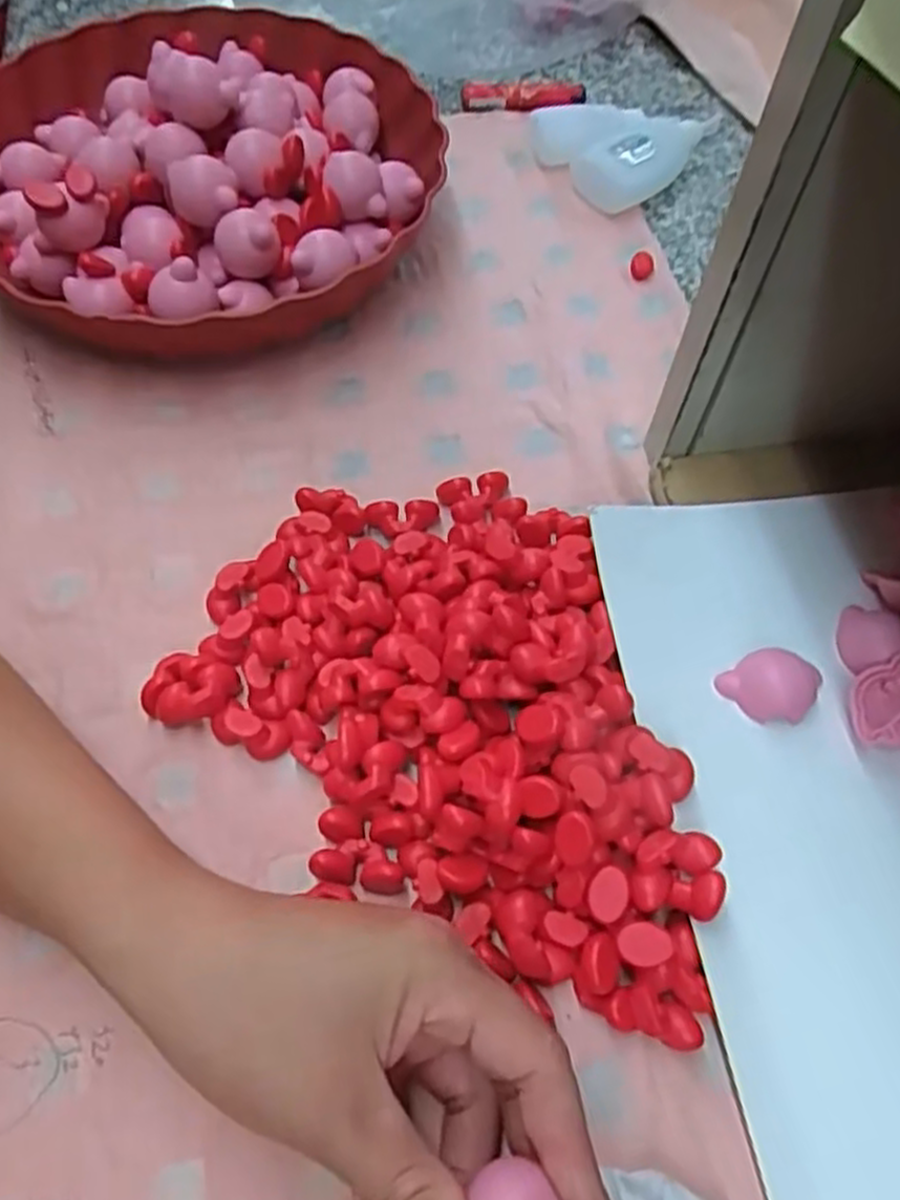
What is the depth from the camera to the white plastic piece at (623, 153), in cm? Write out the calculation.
Opposite edges: (532, 113), (709, 133)
Actual span across the view ≈ 10.1 cm
Span in the image = √((709 − 532)² + (133 − 113)²) = 178 px
Focal length ≈ 820 px
Distance from the camera = focal length × actual span ÷ span in the image = 820 × 10.1 ÷ 178 = 46.5 cm
